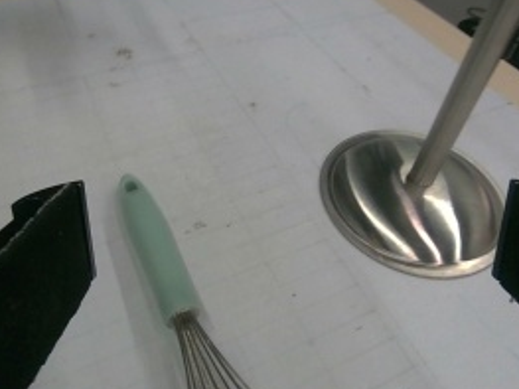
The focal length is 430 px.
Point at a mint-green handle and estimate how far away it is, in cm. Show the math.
Position in the image: (148, 232)
Endpoints: (136, 254), (173, 239)
Size in pixels = √((173 - 136)² + (254 - 239)²) = 40 px
True size ≈ 2.5 cm
Distance from the camera = focal length · true size / size in pixels = 430 · 2.5 / 40 = 26.9 cm
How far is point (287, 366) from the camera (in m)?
0.248
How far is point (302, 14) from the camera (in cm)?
53.2
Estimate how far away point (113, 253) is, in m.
0.293
